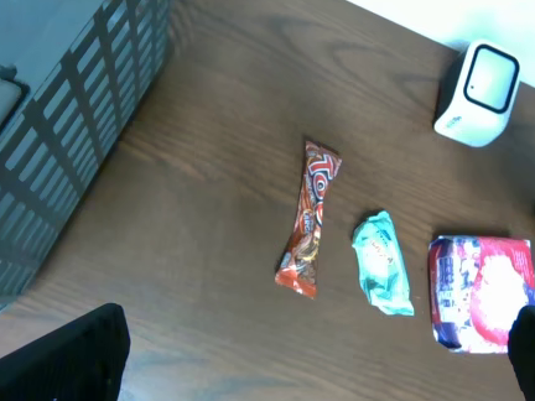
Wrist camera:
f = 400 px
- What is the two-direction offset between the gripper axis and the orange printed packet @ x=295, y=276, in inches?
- 0.9 in to the left, 8.6 in down
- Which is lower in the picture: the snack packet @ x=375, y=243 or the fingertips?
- The fingertips
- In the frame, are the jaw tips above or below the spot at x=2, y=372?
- Above
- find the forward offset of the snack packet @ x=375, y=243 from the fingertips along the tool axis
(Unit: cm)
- 32.1 cm
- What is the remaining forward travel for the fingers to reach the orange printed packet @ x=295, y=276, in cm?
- 29.1 cm
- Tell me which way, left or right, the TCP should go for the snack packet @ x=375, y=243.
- Right
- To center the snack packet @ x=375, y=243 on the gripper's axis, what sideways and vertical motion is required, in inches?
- 2.7 in to the right, 7.6 in down
